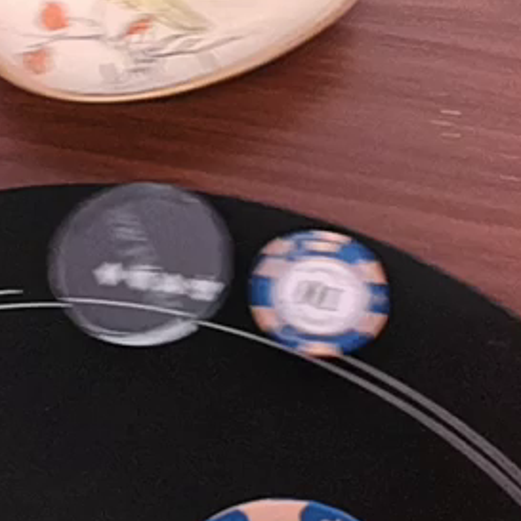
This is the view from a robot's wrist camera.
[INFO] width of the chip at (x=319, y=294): 4.4 cm.
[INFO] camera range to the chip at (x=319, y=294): 20.6 cm.
